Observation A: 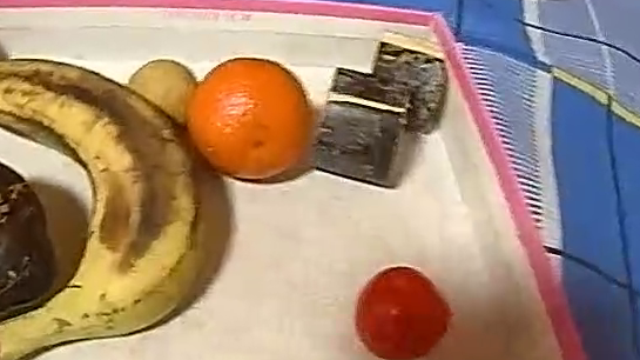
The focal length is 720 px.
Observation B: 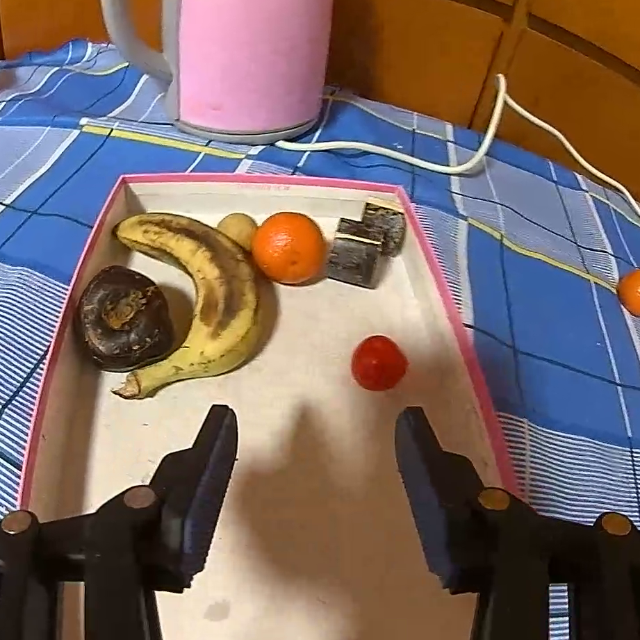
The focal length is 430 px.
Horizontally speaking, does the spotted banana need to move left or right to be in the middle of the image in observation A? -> right
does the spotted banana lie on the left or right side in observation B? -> left
